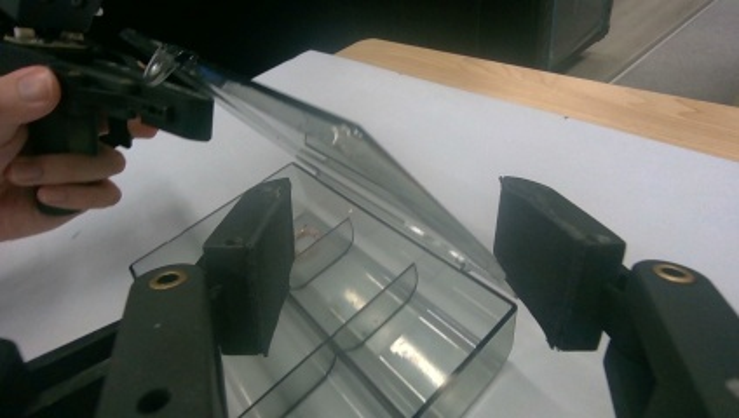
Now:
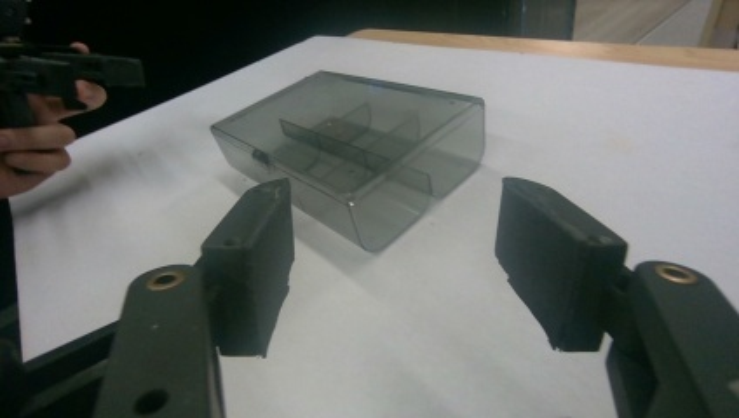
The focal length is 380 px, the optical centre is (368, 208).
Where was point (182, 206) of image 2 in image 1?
hidden
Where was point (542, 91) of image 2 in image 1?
[598, 202]
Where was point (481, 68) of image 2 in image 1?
[510, 140]
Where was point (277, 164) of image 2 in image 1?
hidden
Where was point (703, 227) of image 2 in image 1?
out of view
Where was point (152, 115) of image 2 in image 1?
hidden
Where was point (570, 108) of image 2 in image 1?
[642, 249]
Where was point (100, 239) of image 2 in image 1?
out of view
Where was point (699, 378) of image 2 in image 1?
on the gripper
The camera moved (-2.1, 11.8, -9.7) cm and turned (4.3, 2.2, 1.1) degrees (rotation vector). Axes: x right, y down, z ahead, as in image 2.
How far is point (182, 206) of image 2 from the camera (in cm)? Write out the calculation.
In image 1: hidden, so can't triangulate
Depth by eye ≈ 32.1 cm
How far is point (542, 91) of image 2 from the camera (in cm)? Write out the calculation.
In image 1: (598, 202)
Lens distortion: small
Without the rotation = (598, 202) rotated by (-4.3, -2.2, -1.1) degrees = (579, 226)
Shift in y = 226 - 91 = 135 px
Pixels from centre = 226 - 208 = 18 px
Depth = (focal length · move down - pixels from centre · move ahead) / shift = (380 · 11.8 - 18 · (-9.7)) / 135 = (4484 - (-174.6)) / 135 = 4658.6 / 135 = 34.5 cm
